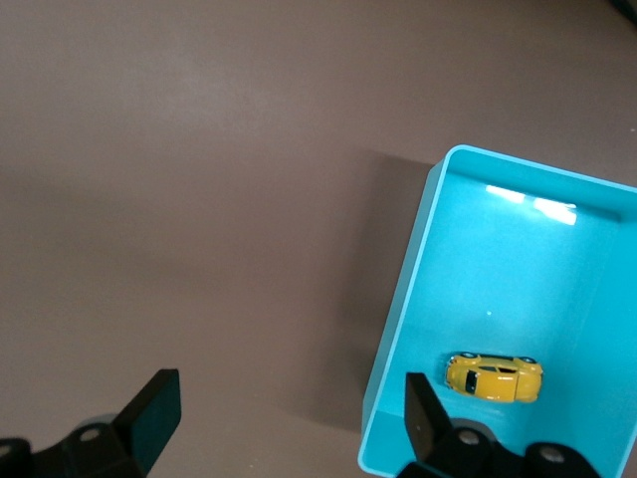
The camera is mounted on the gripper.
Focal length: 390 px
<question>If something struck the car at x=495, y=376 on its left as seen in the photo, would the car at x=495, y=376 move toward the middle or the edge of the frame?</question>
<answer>The edge</answer>
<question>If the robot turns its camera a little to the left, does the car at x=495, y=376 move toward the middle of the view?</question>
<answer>No</answer>
